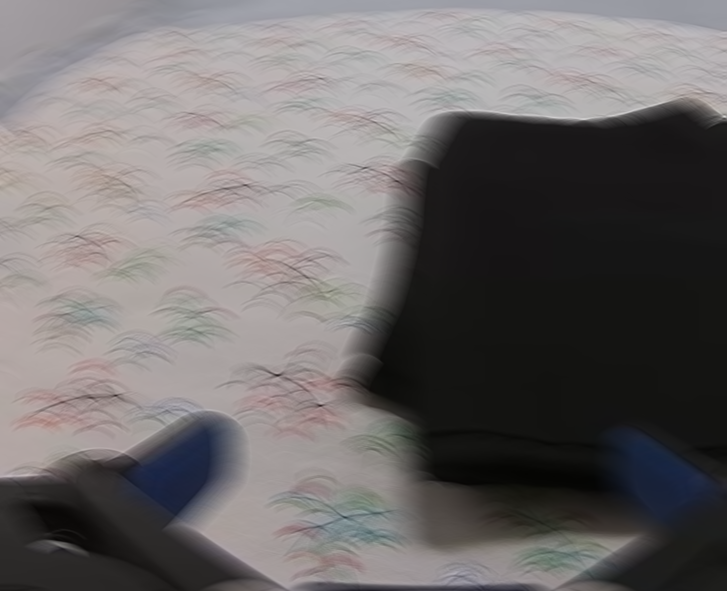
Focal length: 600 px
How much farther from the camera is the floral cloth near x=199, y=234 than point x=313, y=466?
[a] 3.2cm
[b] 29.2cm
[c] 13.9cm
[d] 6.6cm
c
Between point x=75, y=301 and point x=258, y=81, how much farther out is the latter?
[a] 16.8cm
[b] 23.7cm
b
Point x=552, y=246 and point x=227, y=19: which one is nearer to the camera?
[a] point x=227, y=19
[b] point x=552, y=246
b
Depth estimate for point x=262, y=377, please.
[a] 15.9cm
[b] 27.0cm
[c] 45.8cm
b
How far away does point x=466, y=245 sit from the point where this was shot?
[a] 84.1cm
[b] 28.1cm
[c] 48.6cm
b
